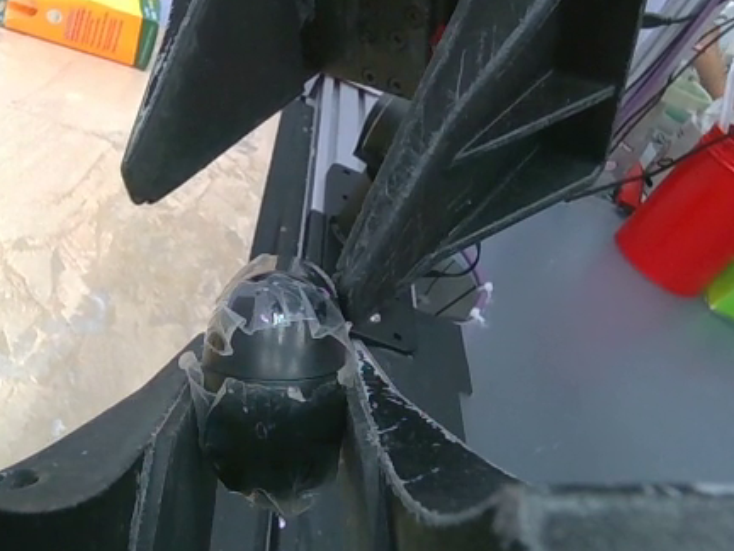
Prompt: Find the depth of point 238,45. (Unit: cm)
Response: 17.2

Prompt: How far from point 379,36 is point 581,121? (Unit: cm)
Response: 6.3

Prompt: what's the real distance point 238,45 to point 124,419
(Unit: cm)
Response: 11.4

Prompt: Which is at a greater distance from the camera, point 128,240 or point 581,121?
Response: point 128,240

